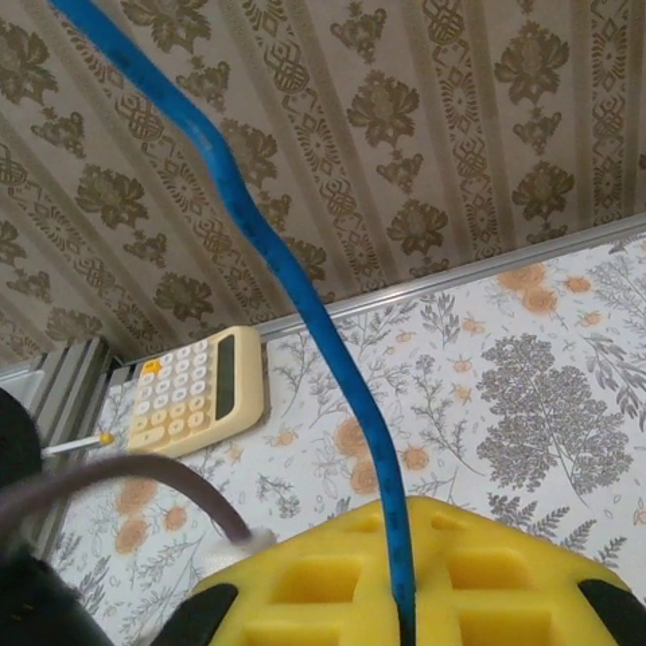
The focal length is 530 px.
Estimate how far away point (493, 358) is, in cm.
45.4
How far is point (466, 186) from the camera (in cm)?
55.7
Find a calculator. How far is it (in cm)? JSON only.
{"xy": [194, 390], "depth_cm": 48.7}
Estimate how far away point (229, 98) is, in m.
0.47
